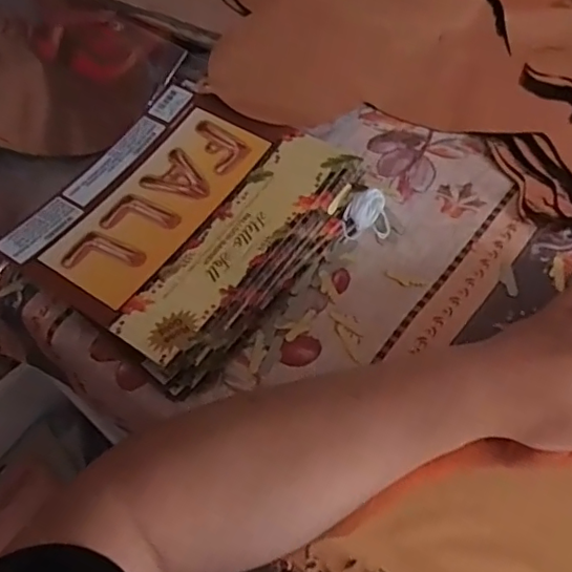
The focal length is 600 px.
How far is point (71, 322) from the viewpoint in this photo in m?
0.401

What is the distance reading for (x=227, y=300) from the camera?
1.255 feet

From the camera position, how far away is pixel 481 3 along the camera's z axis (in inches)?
21.18

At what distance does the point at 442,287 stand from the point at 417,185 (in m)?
0.091

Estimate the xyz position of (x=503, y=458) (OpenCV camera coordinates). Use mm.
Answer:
(127, 100, 350)

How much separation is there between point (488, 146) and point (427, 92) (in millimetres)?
76

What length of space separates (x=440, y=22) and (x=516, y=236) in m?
0.233

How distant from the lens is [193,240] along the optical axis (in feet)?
1.332

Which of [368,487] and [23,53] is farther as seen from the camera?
[23,53]

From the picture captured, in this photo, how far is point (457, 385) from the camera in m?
0.325

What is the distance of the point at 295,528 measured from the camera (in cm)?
30.5

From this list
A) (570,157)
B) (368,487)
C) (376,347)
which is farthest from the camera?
(570,157)

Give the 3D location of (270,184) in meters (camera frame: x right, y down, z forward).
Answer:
(-0.011, -0.073, 0.427)

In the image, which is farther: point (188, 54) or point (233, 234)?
point (188, 54)

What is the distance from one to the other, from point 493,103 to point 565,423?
0.281 meters

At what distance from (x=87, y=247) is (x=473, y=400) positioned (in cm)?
26.3

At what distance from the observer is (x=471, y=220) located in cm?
43.5

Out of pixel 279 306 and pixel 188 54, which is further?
pixel 188 54

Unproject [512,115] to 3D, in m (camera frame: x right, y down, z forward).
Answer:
(0.183, -0.138, 0.481)

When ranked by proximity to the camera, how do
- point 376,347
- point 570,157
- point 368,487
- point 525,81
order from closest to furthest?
point 368,487, point 376,347, point 570,157, point 525,81

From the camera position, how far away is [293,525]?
0.998 feet

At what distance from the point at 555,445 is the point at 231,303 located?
20.4 centimetres

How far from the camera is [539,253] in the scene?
1.361 ft
